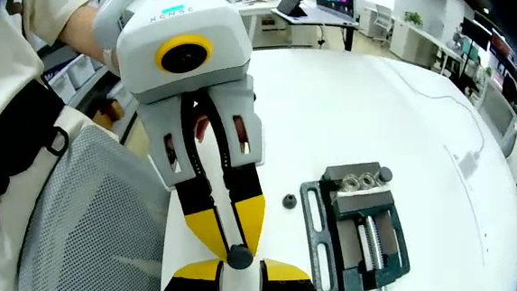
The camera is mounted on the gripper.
Measured horizontally, which is nearer the right border of the photo: the small dark rubber stopper located at (385,174) or the black rubber stopper located at (239,259)?
[A] the small dark rubber stopper [B] the black rubber stopper
[A] the small dark rubber stopper
After exchanging the two side halves of this picture, would the right half contain the small dark rubber stopper located at (385,174)?
[A] yes [B] no
[B] no
